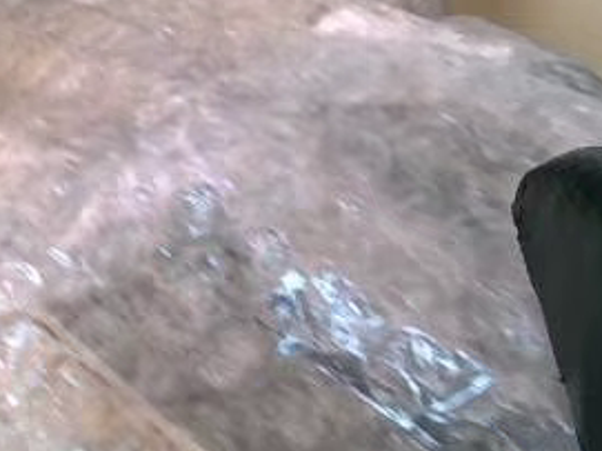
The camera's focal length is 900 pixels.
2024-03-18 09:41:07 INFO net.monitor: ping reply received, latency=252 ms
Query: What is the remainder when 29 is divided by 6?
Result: The remainder is 5.
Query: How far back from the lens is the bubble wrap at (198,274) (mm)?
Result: 129 millimetres.
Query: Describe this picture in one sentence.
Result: A blurry close-up shows a shiny, wrinkled, see-through wrapping in brownish-grey tones, with a dark shape at the right and a plain tan area in the top right corner.
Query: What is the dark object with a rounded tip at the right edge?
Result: It looks like one of the gripper's own fingers.
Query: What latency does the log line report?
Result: The log line reports a latency of 252 ms.
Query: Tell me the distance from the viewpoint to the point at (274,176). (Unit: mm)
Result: 135 millimetres.
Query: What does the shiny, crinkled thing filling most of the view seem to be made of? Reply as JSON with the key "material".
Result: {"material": "plastic"}
